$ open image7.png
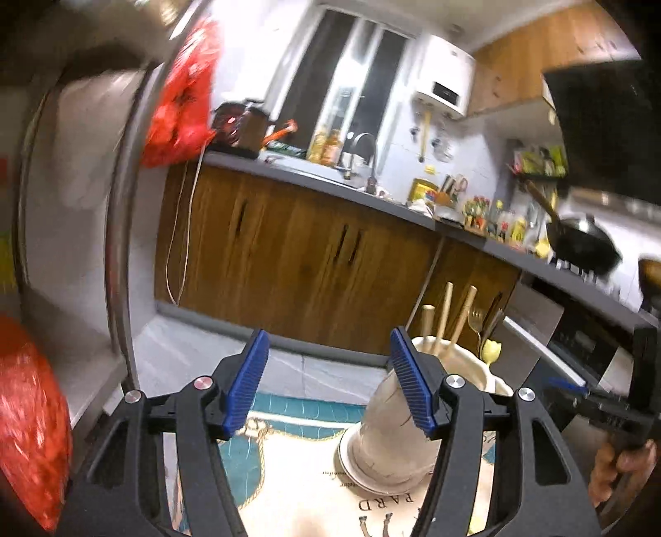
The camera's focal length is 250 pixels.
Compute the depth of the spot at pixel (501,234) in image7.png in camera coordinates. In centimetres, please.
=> around 113.6 centimeters
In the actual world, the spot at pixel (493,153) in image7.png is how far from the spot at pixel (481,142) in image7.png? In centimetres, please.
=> around 11.7 centimeters
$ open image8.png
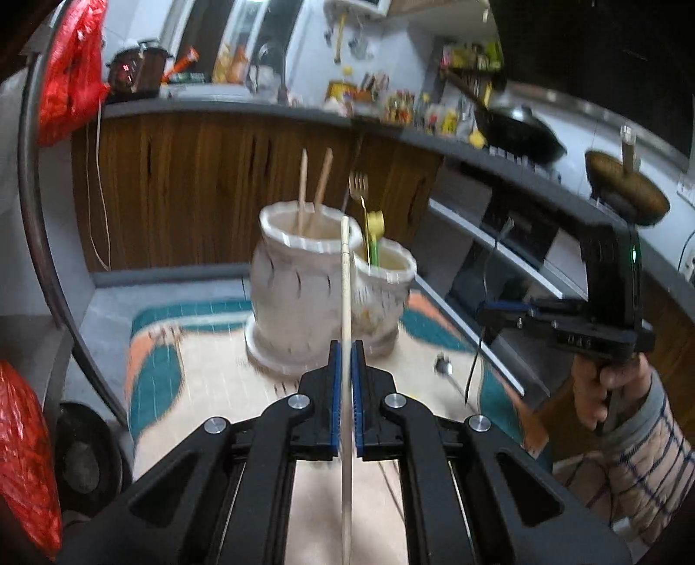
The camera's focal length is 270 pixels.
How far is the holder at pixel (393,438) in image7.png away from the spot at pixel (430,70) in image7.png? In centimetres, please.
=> around 177.2 centimeters
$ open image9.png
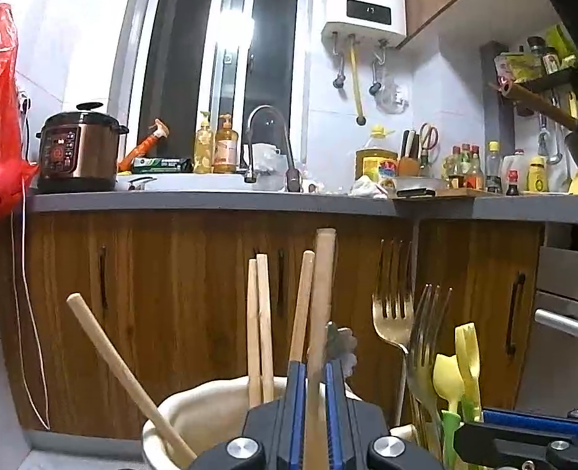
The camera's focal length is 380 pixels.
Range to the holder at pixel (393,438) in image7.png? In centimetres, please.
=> around 16.2 centimeters
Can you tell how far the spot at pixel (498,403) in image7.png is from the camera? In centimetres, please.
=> around 6.6 centimeters
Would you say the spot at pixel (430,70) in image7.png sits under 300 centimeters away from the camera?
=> yep
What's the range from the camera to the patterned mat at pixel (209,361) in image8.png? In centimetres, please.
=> around 24.6 centimeters
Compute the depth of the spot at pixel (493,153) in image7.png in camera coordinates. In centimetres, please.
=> around 122.0 centimeters
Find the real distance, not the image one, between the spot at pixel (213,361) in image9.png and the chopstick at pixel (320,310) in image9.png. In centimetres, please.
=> around 89.3 centimeters
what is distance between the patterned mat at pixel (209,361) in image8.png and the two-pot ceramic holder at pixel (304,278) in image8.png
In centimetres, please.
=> around 14.8 centimeters
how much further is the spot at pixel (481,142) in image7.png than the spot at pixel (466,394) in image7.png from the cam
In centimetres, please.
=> around 113.3 centimeters
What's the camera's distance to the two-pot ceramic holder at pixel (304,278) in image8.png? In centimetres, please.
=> around 19.9 centimeters
